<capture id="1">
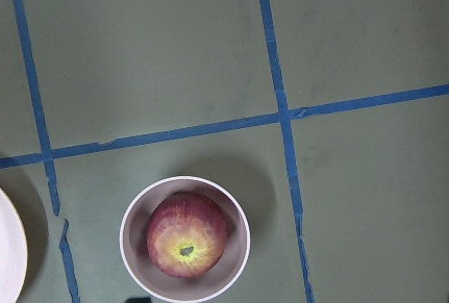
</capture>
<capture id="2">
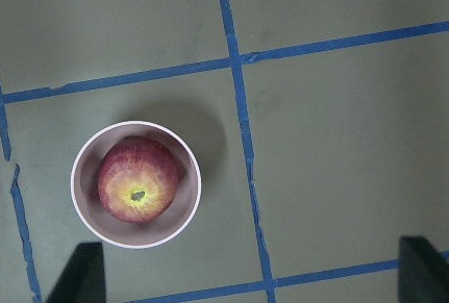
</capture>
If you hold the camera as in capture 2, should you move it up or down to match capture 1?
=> up
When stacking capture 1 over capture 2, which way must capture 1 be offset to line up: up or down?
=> up
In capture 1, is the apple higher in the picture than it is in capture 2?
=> no
